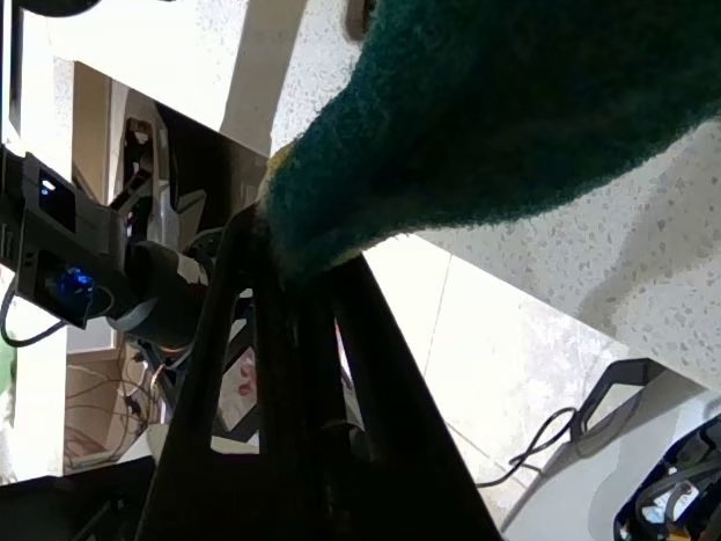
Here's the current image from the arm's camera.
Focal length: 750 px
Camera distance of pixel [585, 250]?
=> 14.2 inches
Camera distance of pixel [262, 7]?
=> 23.0 inches
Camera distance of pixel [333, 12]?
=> 20.0 inches
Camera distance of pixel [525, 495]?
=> 48.7 inches
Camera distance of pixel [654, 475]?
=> 41.8 inches
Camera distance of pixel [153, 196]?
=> 98.8 inches
